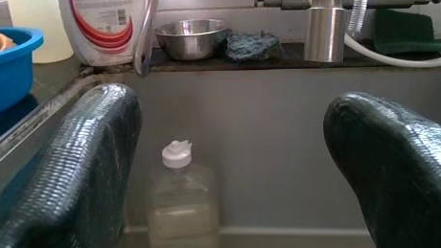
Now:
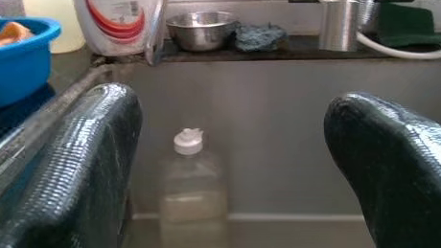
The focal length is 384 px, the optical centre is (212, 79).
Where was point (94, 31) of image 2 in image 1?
[81, 40]
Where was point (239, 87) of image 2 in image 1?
[230, 97]
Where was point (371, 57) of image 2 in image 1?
[367, 66]
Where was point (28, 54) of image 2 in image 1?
[9, 64]
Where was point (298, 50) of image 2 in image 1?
[291, 58]
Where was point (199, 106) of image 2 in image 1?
[190, 117]
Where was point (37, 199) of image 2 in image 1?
on the gripper
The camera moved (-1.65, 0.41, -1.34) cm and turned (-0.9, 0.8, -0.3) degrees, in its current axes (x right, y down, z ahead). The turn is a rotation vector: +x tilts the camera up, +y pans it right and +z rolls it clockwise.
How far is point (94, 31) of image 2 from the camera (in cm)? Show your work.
In image 1: (81, 40)
Lens distortion: small
Corrected for the turn = (81, 40) rotated by (0.9, -0.8, 0.3) degrees = (75, 33)
Shift in x = 75 - 94 = -19 px
Pixels from centre = 75 - 212 = -137 px
Depth = (focal length * move right - pixels from centre * move ahead) / shift = (384 * (-1.65) - (-137) * (-1.34)) / (-19) = (-633.6 - 183.58) / (-19) = -817.18 / (-19) = 43.0 cm
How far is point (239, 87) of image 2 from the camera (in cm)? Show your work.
In image 1: (230, 97)
Lens distortion: small
Corrected for the turn = (230, 97) rotated by (0.9, -0.8, 0.3) degrees = (225, 91)
Shift in x = 225 - 239 = -14 px
Pixels from centre = 225 - 212 = 13 px
Depth = (focal length * move right - pixels from centre * move ahead) / shift = (384 * (-1.65) - 13 * (-1.34)) / (-14) = (-633.6 - (-17.42)) / (-14) = -616.18 / (-14) = 44.0 cm
